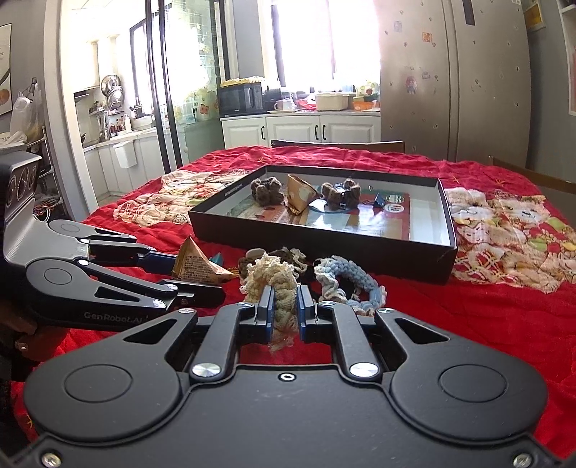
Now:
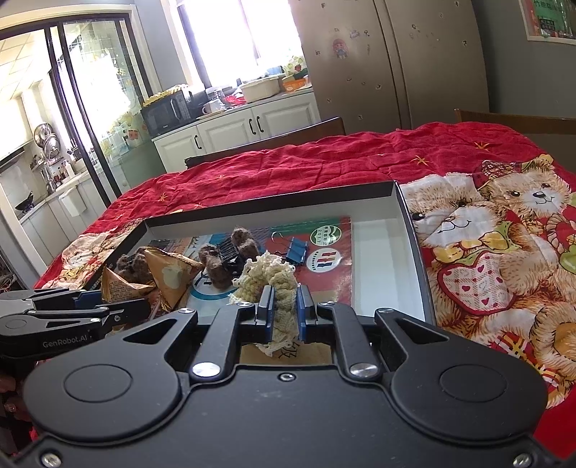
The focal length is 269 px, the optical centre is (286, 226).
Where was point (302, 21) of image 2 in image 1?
[385, 53]
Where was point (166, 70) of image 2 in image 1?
[246, 60]
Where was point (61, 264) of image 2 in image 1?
[159, 185]
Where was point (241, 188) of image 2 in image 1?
hidden
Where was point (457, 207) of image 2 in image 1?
[471, 205]
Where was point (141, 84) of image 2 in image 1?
[221, 66]
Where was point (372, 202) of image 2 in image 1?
[423, 188]
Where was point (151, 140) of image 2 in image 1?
[219, 119]
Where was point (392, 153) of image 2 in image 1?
[438, 172]
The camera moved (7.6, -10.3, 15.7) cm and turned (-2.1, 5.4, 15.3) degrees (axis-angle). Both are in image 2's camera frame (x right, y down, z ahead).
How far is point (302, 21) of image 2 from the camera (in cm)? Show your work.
In image 1: (385, 53)
Lens distortion: too large to triangulate
Depth ≈ 96.3 cm
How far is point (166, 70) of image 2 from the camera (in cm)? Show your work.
In image 1: (246, 60)
Lens distortion: too large to triangulate
Depth ≈ 187.9 cm
